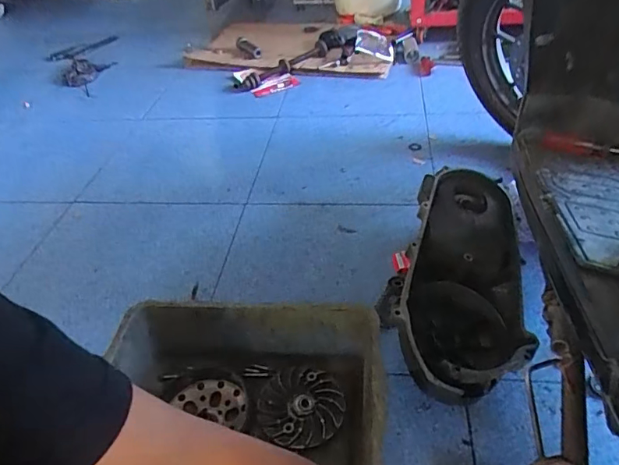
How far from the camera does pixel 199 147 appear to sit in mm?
1335

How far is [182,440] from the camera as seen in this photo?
25.7 centimetres

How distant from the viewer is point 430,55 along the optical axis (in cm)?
155.7

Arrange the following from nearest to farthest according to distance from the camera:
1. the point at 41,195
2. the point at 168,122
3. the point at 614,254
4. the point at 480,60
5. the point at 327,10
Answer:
1. the point at 614,254
2. the point at 480,60
3. the point at 41,195
4. the point at 168,122
5. the point at 327,10

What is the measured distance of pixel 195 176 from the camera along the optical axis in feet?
3.978

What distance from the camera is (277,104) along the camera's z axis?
144.4 centimetres

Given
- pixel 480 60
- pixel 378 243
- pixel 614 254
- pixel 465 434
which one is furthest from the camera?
pixel 480 60

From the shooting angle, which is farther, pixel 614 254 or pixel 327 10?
pixel 327 10

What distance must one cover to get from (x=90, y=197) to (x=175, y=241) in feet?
0.984

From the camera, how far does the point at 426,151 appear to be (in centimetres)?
114.2

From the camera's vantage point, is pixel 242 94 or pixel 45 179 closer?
pixel 45 179

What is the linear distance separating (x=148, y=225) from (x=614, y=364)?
0.944 metres

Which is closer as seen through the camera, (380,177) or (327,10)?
(380,177)

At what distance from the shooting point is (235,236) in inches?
37.86

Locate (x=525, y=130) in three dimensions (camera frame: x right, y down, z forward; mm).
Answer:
(300, -141, 669)

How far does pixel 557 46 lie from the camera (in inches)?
23.87

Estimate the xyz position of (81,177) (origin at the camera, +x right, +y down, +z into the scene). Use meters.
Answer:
(-0.612, -0.147, 1.294)

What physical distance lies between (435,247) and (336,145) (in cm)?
56.3

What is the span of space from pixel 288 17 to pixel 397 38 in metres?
0.851

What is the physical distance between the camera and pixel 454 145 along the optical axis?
1.149 meters

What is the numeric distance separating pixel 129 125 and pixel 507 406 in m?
1.360

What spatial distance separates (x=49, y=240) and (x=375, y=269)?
0.716 metres

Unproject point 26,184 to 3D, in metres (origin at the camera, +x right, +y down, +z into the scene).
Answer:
(-0.777, -0.131, 1.322)
